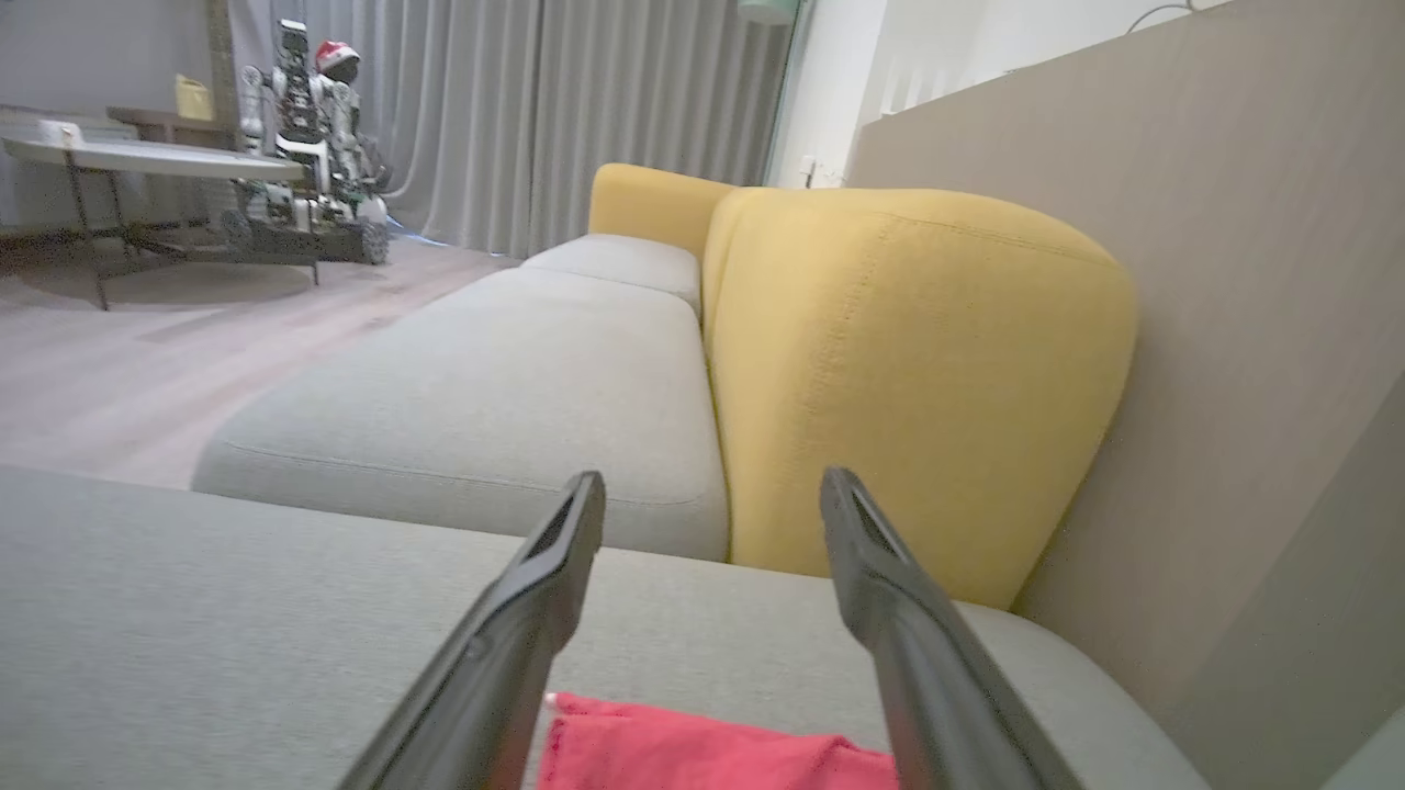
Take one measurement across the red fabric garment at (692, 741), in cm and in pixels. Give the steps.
Actual size ≈ 13.6 cm
Edge pixels: (547, 741), (849, 741)
Size in pixels = 849 − 547 = 302 px
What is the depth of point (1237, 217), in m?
0.41
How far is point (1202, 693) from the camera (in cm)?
39.6
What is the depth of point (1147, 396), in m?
0.47
